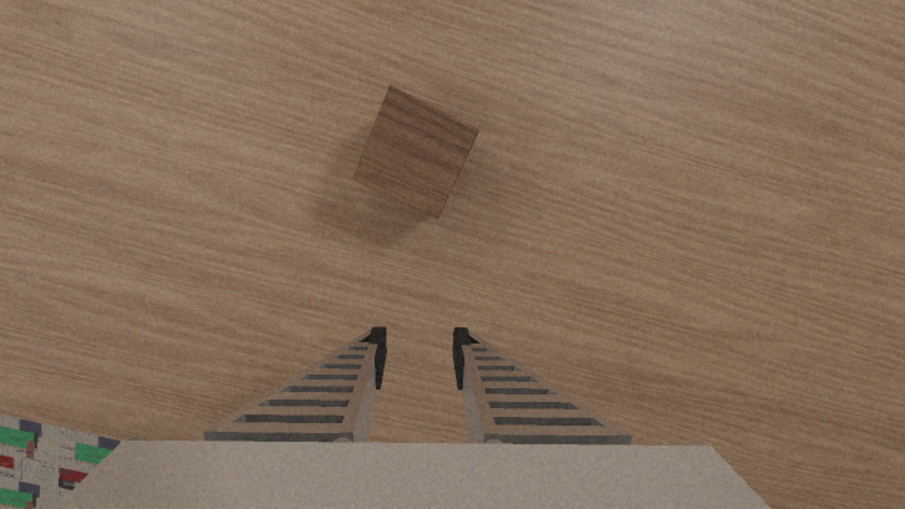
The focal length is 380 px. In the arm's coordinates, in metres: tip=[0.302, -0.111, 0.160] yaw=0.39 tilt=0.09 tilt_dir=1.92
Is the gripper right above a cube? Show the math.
Cube: pixel (415, 152)
Spot straight below the gripper: (419, 290)
Offset right in the image ~ -0.003 m
Offset up in the image ~ 0.077 m
Image right, in the arm's axes = (cos(yaw), sin(yaw)) = (cos(0.39), sin(0.39)) = (0.925, 0.380)
Image up, in the arm's axes = (-sin(yaw), cos(yaw)) = (-0.380, 0.925)
Move = offset right * image right + offset up * image up = -0.003 * (0.925, 0.380) + 0.077 * (-0.380, 0.925) = (-0.032, 0.070) m
New position = tip + move = (0.302, -0.111) + (-0.032, 0.070) = (0.270, -0.041) m
Distance to move = sqrt((-0.032)**2 + 0.070**2) = 0.077 m
Lined up (within 0.02 m)? 0.077 >= 0.02, so no
